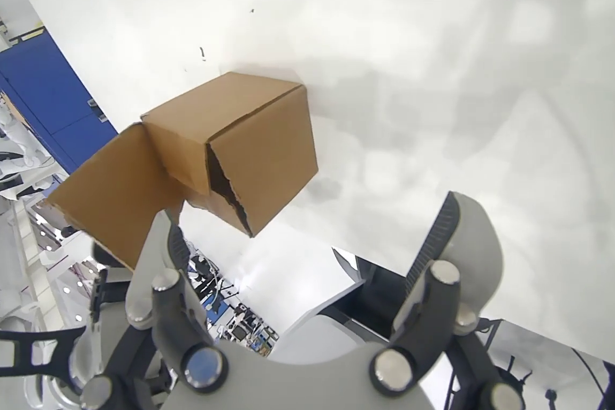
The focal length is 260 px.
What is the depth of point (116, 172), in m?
0.149
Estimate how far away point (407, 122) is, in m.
0.142
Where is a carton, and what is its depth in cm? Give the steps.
Pixel: (245, 149)
Edges: (85, 232), (310, 119)
Span in pixels = √((310 - 85)² + (232 - 119)²) = 252 px
Physical span ≈ 15.4 cm
Depth = focal length · physical span / span in pixels = 260 · 15.4 / 252 = 15.9 cm
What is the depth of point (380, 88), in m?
0.139
